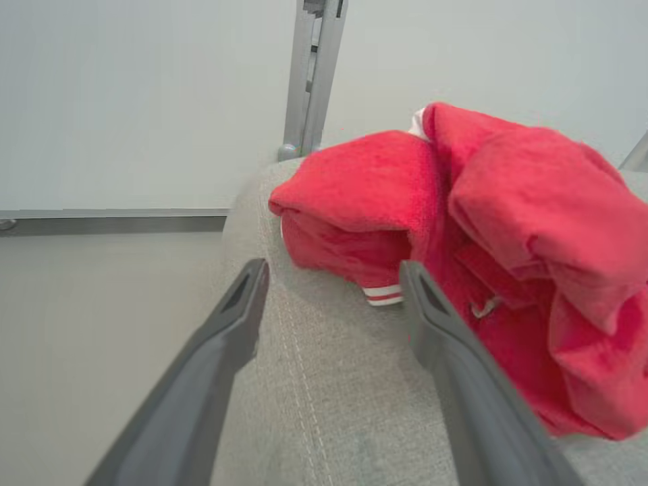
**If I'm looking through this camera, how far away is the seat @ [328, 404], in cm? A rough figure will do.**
20 centimeters

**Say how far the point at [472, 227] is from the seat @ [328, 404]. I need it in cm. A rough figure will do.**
14 centimeters

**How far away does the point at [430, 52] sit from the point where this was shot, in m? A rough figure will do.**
0.62 meters

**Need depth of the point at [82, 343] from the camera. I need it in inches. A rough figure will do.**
21 inches

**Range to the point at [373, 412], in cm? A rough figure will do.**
19 centimeters

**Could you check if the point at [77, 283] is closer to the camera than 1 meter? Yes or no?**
yes

